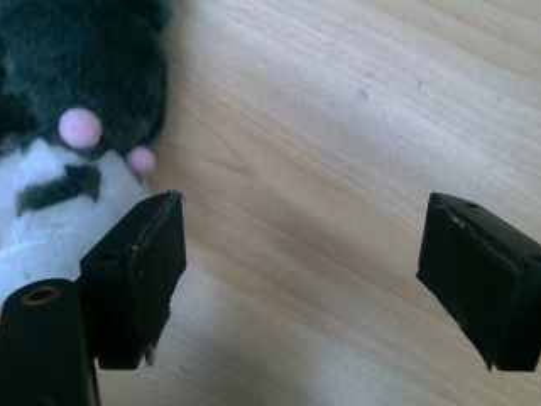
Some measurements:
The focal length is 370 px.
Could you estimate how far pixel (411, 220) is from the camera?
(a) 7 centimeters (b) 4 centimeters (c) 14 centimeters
(c)
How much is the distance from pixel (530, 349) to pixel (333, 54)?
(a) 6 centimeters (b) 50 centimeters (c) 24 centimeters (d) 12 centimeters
(d)
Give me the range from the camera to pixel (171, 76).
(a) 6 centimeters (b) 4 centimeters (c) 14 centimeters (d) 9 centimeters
(c)
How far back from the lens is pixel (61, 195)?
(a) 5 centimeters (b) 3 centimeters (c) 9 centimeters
(c)
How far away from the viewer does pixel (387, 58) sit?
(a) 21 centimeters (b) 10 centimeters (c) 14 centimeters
(c)
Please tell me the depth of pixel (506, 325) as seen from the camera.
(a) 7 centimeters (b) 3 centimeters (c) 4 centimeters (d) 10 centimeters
(a)
